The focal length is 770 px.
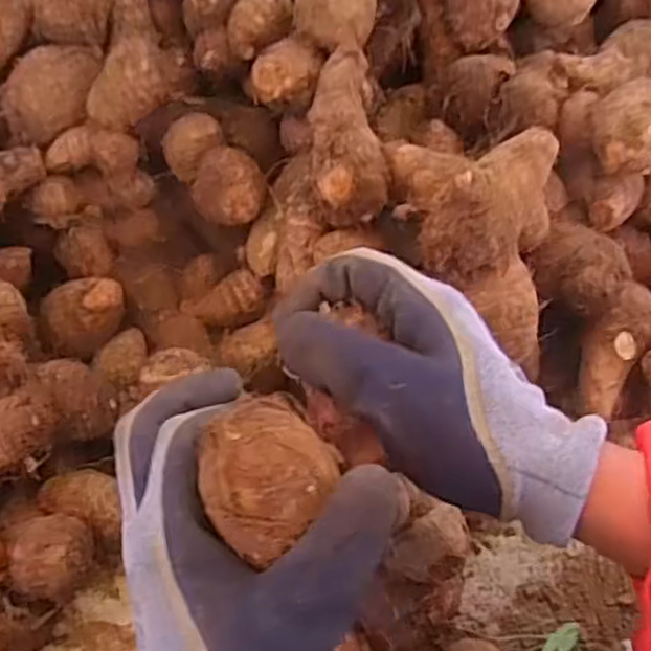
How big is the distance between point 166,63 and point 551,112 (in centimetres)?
26.4

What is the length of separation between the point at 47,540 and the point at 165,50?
350 millimetres

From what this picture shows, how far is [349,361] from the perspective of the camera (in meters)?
0.29

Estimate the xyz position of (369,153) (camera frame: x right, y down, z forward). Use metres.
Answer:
(0.025, -0.096, 0.445)

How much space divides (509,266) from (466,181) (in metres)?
0.06

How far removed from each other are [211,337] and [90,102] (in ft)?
0.56

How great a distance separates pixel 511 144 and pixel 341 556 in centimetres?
25.8

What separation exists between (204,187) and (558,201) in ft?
0.73

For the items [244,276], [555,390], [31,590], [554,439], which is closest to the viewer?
[554,439]

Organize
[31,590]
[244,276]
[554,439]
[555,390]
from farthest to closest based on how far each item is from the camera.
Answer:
[244,276]
[555,390]
[31,590]
[554,439]

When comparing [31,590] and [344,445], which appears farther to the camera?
[31,590]

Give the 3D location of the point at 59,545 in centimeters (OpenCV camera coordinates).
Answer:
(-14.2, 11.8, 40.1)

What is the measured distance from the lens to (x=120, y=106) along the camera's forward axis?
49.9 cm

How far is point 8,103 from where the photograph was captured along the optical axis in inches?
19.66

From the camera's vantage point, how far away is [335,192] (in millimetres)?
439

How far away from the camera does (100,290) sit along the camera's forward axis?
506 millimetres

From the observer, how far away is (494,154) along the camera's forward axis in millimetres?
413

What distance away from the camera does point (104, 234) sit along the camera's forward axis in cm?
52.0

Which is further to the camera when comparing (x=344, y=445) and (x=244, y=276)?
(x=244, y=276)

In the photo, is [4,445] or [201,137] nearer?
[4,445]

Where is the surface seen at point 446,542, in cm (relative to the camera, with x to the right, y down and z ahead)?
(6.1, 11.1, 38.7)

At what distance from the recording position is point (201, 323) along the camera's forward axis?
52.6 cm

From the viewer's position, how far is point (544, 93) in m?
0.49
